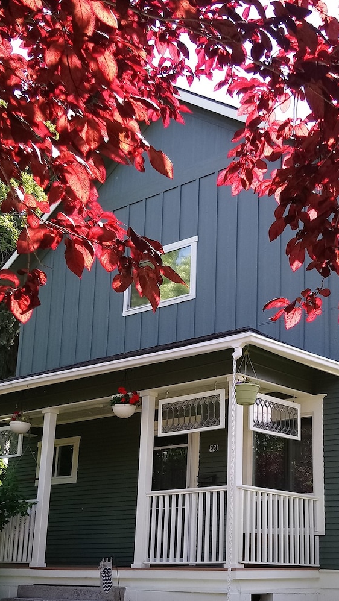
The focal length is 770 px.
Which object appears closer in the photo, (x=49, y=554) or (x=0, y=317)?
(x=49, y=554)

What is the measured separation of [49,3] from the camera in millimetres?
3108

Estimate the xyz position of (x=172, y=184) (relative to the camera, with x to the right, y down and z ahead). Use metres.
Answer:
(0.08, -2.07, 14.23)

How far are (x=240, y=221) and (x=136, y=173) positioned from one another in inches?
137

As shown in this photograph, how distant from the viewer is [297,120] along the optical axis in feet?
13.4

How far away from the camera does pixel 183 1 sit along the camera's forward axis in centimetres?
316

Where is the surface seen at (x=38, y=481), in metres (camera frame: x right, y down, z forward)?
(-1.98, 2.77, 11.79)

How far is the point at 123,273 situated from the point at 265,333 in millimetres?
8248

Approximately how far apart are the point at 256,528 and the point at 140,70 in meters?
6.69

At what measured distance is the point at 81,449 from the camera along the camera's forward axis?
1398cm

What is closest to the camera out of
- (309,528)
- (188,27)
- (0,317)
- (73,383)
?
(188,27)

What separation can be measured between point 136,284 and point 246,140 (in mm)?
1085

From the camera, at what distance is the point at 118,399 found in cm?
1110

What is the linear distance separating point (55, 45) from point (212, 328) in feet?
30.9

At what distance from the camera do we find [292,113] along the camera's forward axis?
4303mm

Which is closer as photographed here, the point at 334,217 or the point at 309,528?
the point at 334,217

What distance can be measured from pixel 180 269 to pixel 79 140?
969 centimetres

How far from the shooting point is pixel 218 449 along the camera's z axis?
37.8ft

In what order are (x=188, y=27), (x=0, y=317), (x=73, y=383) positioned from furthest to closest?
(x=0, y=317), (x=73, y=383), (x=188, y=27)

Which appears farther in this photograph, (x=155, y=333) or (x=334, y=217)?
(x=155, y=333)

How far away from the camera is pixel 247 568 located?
30.7 feet

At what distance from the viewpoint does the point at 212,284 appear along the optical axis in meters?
12.7

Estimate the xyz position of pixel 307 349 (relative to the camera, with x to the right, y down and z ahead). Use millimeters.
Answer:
(2017, 724, 11132)
